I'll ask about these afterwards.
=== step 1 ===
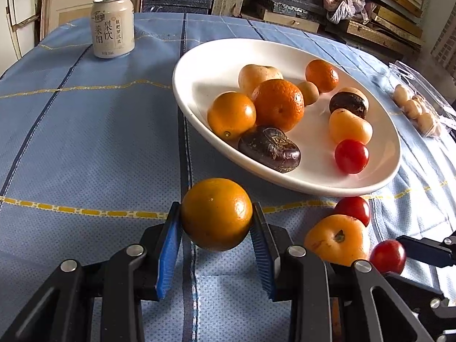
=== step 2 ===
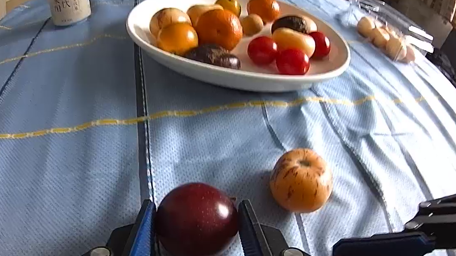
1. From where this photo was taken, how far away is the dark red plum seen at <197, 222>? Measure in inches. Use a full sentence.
In this image, the depth of the dark red plum seen at <197, 222> is roughly 4.1 inches.
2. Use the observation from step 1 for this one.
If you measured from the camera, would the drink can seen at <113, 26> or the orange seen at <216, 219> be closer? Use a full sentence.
Of the two, the drink can seen at <113, 26> and the orange seen at <216, 219>, the one nearest the camera is the orange.
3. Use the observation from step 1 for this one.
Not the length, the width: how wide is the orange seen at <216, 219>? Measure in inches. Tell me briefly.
For the orange seen at <216, 219>, the width is 1.4 inches.
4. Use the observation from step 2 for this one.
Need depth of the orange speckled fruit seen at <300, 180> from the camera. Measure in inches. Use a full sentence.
The orange speckled fruit seen at <300, 180> has a depth from the camera of 5.0 inches.
